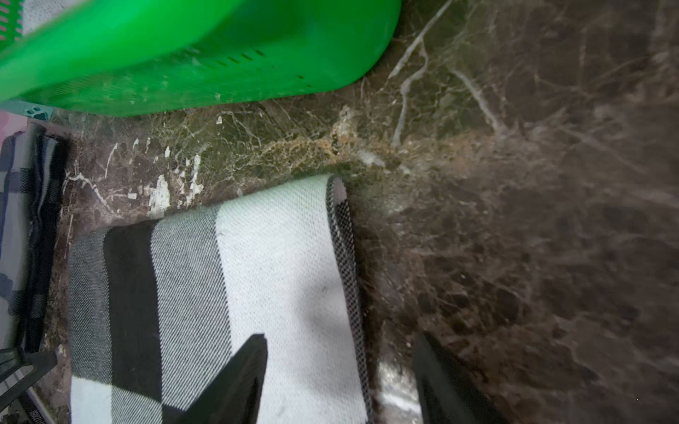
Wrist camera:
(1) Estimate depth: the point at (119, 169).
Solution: 10.2 inches
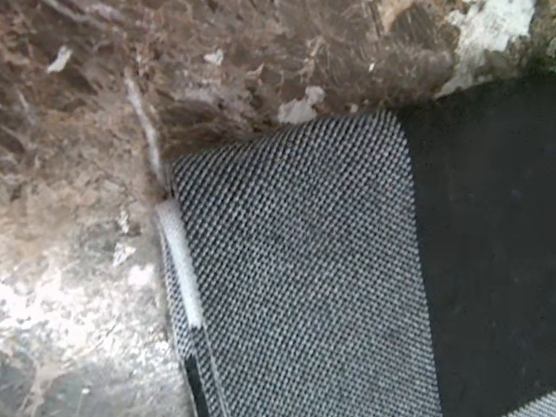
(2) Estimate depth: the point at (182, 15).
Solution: 6.6 inches
